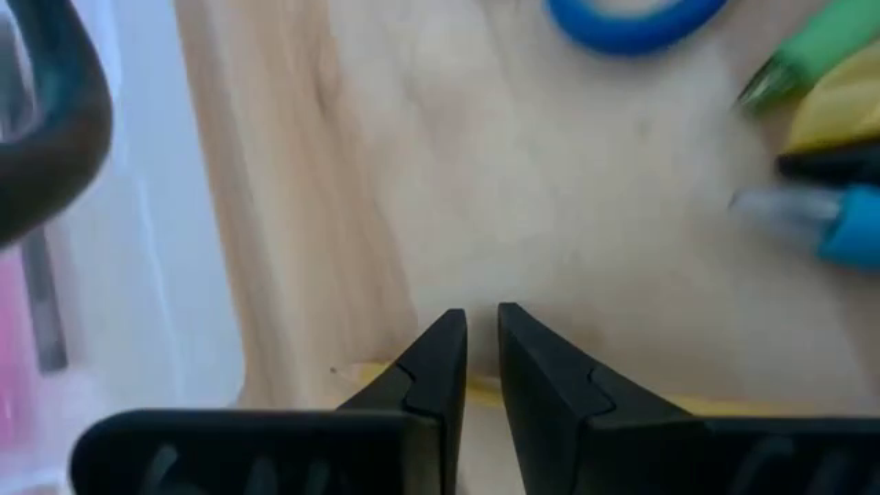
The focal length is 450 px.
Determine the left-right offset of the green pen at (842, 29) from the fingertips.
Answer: Approximately 5.7 centimetres to the right.
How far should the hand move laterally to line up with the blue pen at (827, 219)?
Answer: 5.6 centimetres to the right, more or less.
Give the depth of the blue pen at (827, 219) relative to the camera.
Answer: 7.6 centimetres, roughly.
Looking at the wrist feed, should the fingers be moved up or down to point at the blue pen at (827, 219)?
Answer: Up, in its own frame.
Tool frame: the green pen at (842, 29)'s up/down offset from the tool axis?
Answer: Nudge it 6.5 centimetres up.
